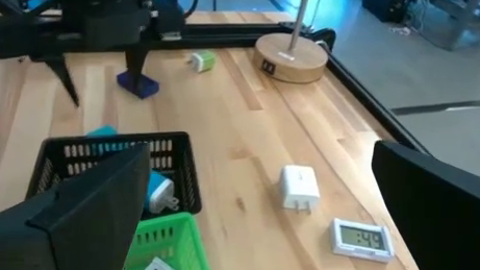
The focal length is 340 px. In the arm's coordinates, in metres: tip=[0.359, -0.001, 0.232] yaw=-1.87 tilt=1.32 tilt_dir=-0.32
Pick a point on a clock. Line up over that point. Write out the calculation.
Clock: pixel (359, 240)
Where the gripper would land: below the picture
Offset right in the picture ~ 0.137 m
Offset up in the picture ~ 0.134 m
Picture right, in the arm's axes = (cos(yaw), sin(yaw)) = (cos(-1.87), sin(-1.87)) = (-0.295, -0.956)
Picture up, in the arm's axes = (-sin(yaw), cos(yaw)) = (0.956, -0.295)
Move = offset right * picture right + offset up * picture up = 0.137 * (-0.295, -0.956) + 0.134 * (0.956, -0.295) = (0.088, -0.171) m
Target = tip + move = (0.359, -0.001) + (0.088, -0.171) = (0.447, -0.172) m
Length of the move = sqrt(0.088**2 + (-0.171)**2) = 0.192 m
Lined up before the move (within 0.02 m)? 0.192 >= 0.02, so no
